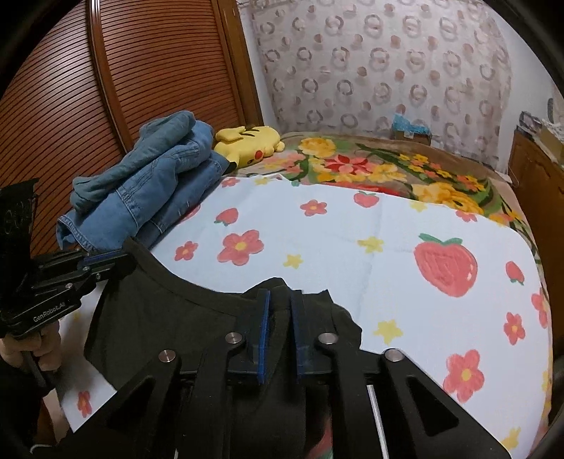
depth to the black pants at pixel <169, 318> (centimeters)	16.6
the point at <158, 328> distance from viewpoint (centimeters)	16.3
the point at <161, 246> depth (from camera) (centimeters)	25.7
the point at <121, 166> or the point at <234, 130> in front	point at <121, 166>
Euclidean distance the yellow plush toy at pixel <247, 143> to the black pants at pixel <169, 318> (centimeters)	91.8
the point at <157, 167> compared to the yellow plush toy at pixel <247, 143>, nearer	point at <157, 167>
distance camera to the point at <274, 257> (centimeters)	20.5
